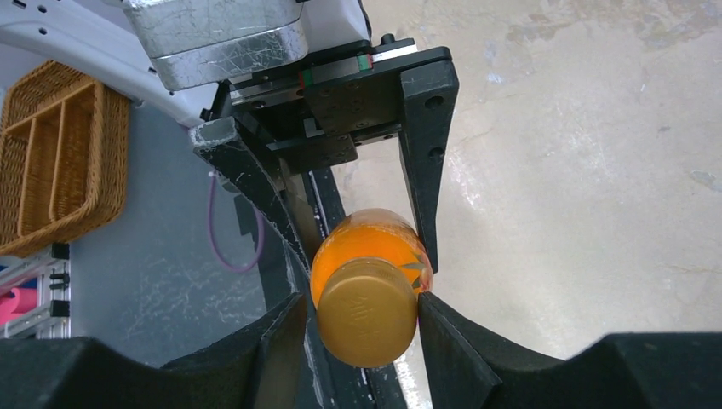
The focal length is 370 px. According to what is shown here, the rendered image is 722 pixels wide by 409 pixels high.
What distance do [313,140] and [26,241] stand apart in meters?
0.72

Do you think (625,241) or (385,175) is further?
(385,175)

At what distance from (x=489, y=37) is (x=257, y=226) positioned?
41.6 centimetres

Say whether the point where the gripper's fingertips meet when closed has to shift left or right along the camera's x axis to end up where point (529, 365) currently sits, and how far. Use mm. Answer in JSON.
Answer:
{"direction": "right", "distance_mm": 31}

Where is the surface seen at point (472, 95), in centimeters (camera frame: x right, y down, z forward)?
(13.7, -14.8, 48.0)

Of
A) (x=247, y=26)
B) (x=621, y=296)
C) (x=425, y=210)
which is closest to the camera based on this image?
(x=247, y=26)

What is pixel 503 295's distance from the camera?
0.41 m

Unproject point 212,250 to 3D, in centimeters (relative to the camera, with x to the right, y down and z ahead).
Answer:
(-23.7, 6.3, 56.4)

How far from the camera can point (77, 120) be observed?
0.72 metres

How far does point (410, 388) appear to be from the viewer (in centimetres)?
41.9

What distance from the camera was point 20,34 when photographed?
1.047 feet

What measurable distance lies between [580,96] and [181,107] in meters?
0.46

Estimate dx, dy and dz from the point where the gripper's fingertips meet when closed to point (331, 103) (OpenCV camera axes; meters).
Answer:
(-0.013, -0.082, 0.014)

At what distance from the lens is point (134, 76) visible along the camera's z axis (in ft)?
1.24

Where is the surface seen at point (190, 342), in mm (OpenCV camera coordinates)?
(-258, 194, 535)

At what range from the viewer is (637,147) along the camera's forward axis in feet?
1.29

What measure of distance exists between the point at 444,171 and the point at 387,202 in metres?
0.08

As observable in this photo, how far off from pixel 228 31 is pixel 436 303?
0.10 meters

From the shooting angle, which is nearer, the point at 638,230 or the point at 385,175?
the point at 638,230

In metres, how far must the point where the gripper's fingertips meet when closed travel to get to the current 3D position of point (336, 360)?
0.34

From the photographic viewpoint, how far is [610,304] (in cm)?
36.8

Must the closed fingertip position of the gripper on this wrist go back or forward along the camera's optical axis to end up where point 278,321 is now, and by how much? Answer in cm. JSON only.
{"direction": "back", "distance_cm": 4.4}

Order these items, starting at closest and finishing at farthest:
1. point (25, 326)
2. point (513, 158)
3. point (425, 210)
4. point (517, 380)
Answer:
point (517, 380) < point (425, 210) < point (513, 158) < point (25, 326)

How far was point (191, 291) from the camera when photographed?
1.829ft

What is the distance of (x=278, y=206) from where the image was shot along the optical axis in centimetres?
18.7

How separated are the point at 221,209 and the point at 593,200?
0.51m

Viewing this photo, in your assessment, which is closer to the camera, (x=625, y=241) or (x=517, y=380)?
(x=517, y=380)
